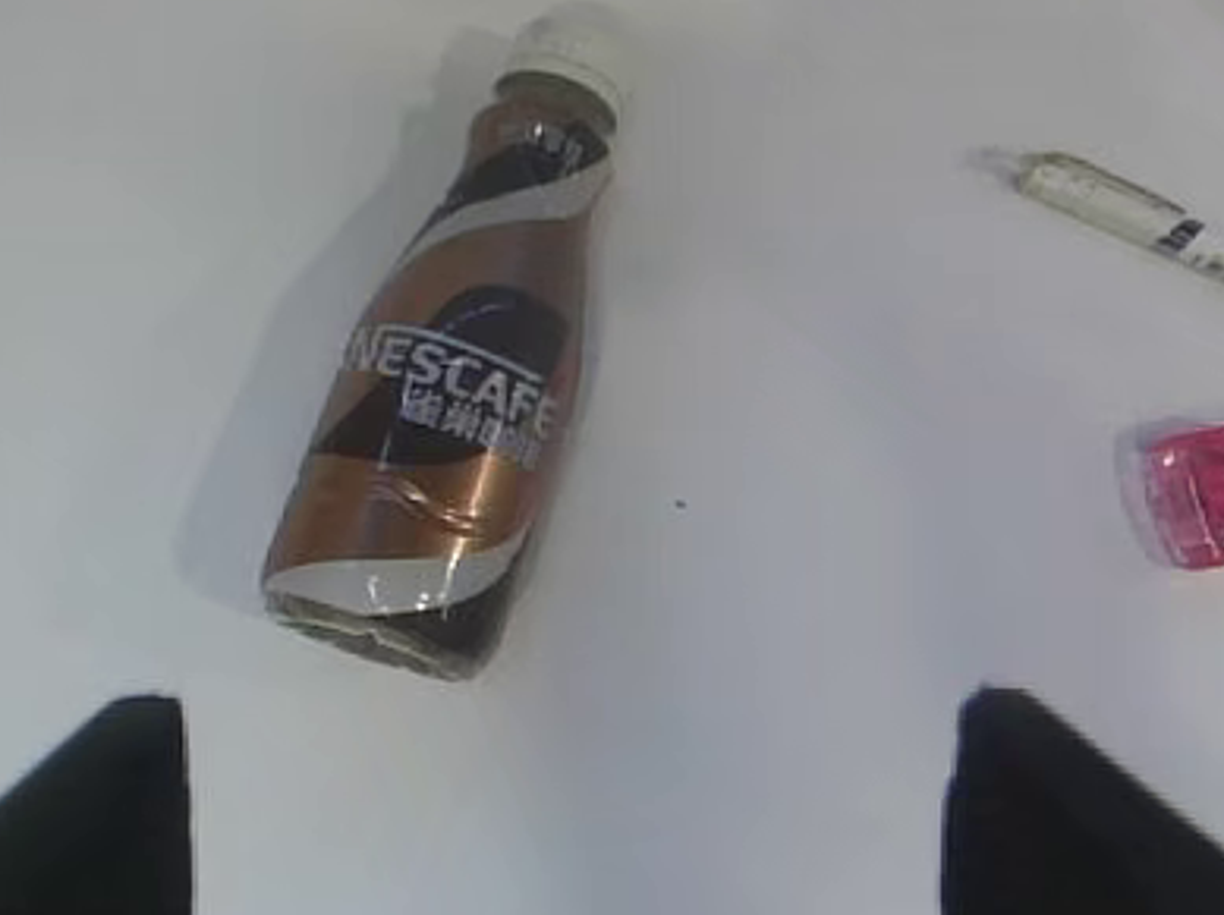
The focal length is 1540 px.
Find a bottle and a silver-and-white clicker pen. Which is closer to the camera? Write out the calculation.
Bottle: pixel (432, 463), depth: about 34.5 cm
Silver-and-white clicker pen: pixel (1061, 180), depth: about 43.7 cm
Comparison: 34.5 < 43.7
Closer: bottle
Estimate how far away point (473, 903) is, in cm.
38.5
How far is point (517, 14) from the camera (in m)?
0.434
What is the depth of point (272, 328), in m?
0.407
